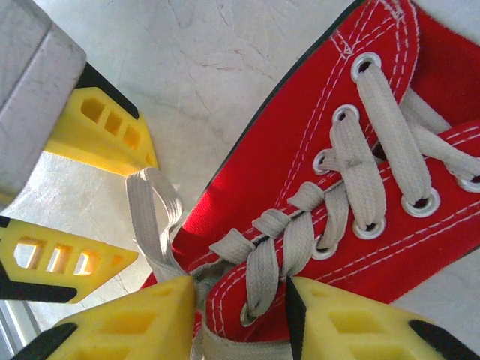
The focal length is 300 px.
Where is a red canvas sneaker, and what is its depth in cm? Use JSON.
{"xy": [347, 187], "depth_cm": 8.4}
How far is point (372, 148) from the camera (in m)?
0.09
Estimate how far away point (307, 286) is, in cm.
8.1
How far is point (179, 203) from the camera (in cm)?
15.9
